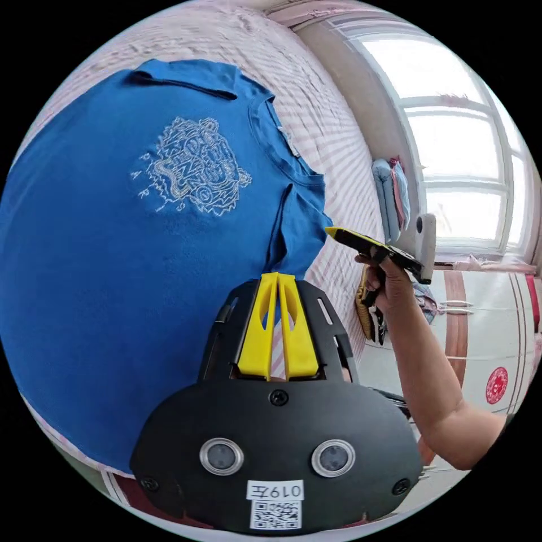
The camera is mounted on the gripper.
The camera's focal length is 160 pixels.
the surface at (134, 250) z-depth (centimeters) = 14.3
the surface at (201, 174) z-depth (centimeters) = 19.5
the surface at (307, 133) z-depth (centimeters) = 39.7
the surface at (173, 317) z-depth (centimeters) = 18.2
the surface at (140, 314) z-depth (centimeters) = 15.1
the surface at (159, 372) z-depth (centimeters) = 16.2
